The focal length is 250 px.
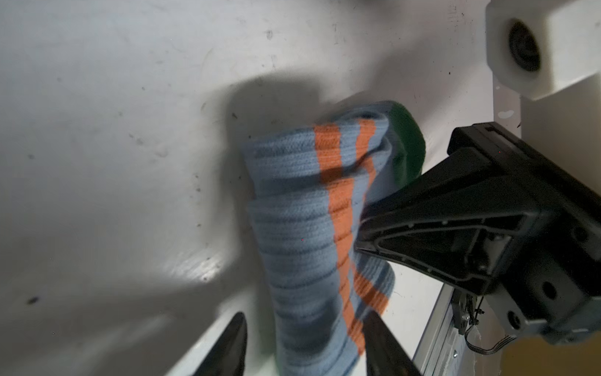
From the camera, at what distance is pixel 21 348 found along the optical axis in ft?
0.217

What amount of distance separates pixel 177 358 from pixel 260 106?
0.097m

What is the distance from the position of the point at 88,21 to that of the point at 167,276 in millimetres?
75

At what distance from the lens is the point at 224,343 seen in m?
0.077

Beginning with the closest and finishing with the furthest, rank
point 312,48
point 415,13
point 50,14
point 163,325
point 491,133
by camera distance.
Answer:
point 50,14 → point 163,325 → point 312,48 → point 491,133 → point 415,13

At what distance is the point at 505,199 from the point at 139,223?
144mm

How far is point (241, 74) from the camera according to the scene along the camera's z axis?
0.098m

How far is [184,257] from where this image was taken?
0.092m

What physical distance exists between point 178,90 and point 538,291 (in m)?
0.174

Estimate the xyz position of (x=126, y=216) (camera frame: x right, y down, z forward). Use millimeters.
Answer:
(-54, 8, 78)

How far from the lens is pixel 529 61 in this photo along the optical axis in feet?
0.298

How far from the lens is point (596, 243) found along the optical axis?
95 millimetres

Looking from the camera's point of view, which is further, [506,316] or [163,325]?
[506,316]

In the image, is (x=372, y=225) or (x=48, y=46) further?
(x=372, y=225)

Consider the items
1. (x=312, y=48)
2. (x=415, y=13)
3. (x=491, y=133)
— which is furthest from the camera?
(x=415, y=13)

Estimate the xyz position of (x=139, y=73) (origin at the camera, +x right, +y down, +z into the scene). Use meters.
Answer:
(-0.049, -0.033, 0.075)

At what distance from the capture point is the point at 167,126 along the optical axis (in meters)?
0.082

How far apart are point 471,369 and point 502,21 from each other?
55.5 centimetres

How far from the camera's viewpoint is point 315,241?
9.1 cm

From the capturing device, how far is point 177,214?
0.291ft

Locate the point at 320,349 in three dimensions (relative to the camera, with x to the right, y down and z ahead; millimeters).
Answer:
(8, 60, 100)

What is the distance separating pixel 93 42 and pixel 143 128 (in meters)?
0.023

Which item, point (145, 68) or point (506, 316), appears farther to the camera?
point (506, 316)
